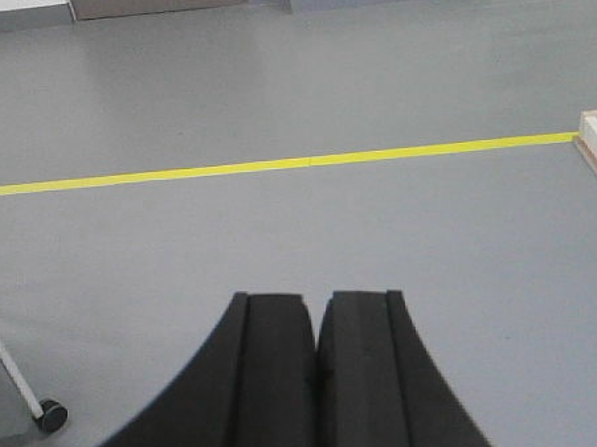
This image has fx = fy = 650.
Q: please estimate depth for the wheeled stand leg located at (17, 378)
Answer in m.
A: 1.259 metres
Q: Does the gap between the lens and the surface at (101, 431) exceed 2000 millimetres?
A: no
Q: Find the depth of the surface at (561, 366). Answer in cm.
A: 120.7 centimetres
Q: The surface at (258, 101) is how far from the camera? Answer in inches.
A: 91.7 inches
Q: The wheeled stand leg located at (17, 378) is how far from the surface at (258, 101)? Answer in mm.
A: 1345 millimetres
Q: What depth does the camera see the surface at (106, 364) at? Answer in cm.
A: 138.1 centimetres
